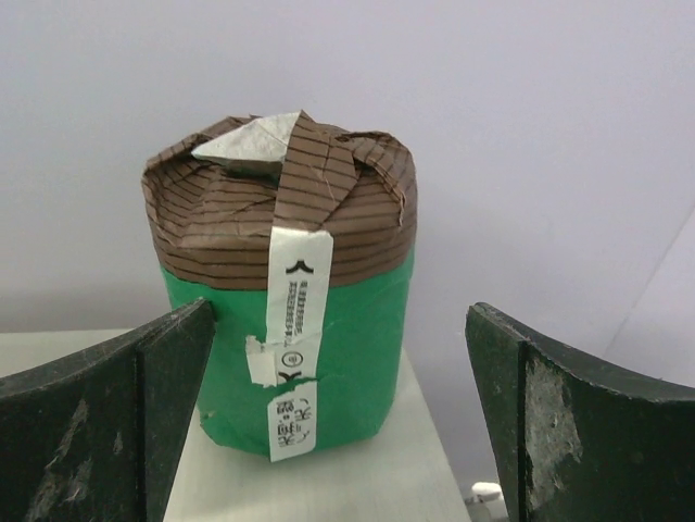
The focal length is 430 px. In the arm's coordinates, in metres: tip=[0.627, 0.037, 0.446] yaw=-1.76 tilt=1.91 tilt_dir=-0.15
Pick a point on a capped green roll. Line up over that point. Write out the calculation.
Capped green roll: at (291, 326)
Where the gripper would land: (346, 306)
Gap right in the picture ≈ -0.018 m
Gap up in the picture ≈ -0.008 m
Picture right, in the arm's axes = (cos(yaw), sin(yaw)) = (cos(-1.76), sin(-1.76)) = (-0.188, -0.982)
Picture up, in the arm's axes = (-sin(yaw), cos(yaw)) = (0.982, -0.188)
Move = gap right × picture right + gap up × picture up = -0.018 × (-0.188, -0.982) + (-0.008) × (0.982, -0.188) = (-0.004, 0.019) m
Target = tip + move = (0.627, 0.037) + (-0.004, 0.019) = (0.623, 0.056) m
Length of the move = √((-0.004)² + 0.019²) = 0.019 m
Lined up before moving (within 0.02 m)? 0.019 < 0.02, so yes
